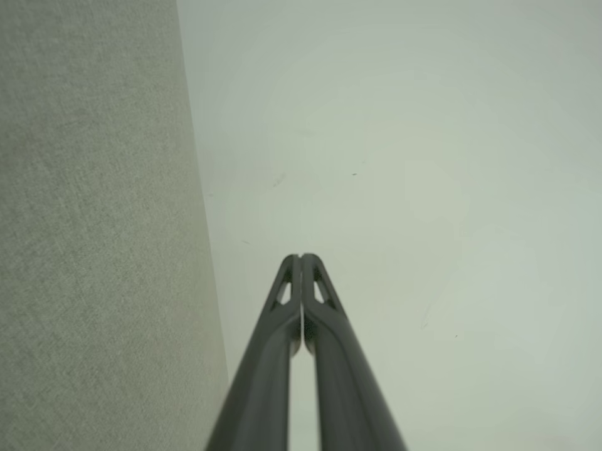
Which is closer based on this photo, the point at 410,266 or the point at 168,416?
the point at 168,416

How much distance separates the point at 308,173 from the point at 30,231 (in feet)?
1.848

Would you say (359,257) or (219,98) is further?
(359,257)

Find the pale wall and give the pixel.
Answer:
(456, 157)

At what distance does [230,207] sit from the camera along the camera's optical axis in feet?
2.343

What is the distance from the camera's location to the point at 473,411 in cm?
92.5

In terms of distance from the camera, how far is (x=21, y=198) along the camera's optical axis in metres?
0.115

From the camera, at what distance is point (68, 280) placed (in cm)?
14.1

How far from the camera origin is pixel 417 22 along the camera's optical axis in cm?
51.0

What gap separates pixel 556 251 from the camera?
0.702 meters

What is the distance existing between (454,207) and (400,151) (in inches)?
7.01

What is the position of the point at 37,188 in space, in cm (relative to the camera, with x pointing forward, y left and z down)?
(12.2, 10.9, -1.5)

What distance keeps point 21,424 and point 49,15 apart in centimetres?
17.3

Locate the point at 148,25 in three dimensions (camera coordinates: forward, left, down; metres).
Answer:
(0.197, 0.103, -0.135)

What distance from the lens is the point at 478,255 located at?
71.9 cm

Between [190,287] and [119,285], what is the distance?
135mm

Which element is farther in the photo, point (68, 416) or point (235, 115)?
point (235, 115)

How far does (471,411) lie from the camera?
922mm
